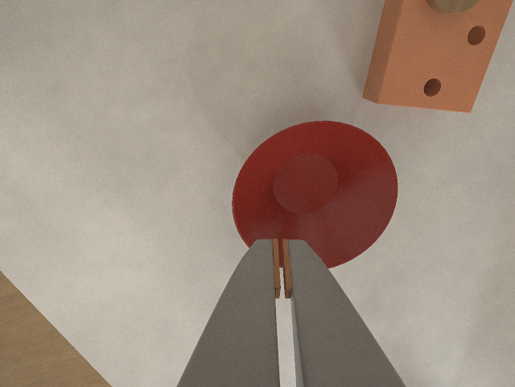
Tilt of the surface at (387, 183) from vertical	38°
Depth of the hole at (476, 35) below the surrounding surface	0.7 centimeters
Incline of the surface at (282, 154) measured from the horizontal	47°
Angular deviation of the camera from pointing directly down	25°
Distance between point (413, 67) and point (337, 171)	6.6 centimeters
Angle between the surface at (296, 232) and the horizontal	47°
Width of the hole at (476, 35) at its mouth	0.8 centimeters
